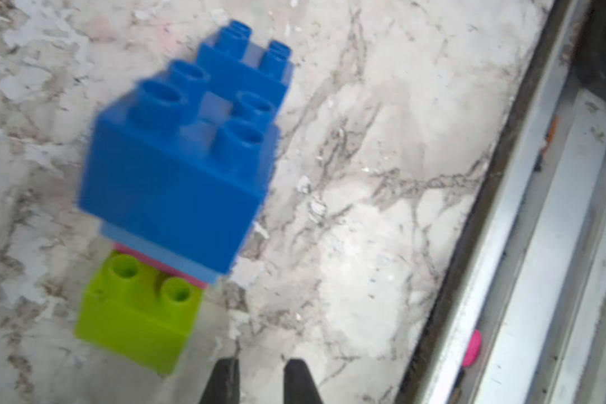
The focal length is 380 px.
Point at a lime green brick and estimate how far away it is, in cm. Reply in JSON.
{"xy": [136, 325], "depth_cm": 10.5}
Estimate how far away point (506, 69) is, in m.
0.18
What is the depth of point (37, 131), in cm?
14.2
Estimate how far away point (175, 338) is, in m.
0.10
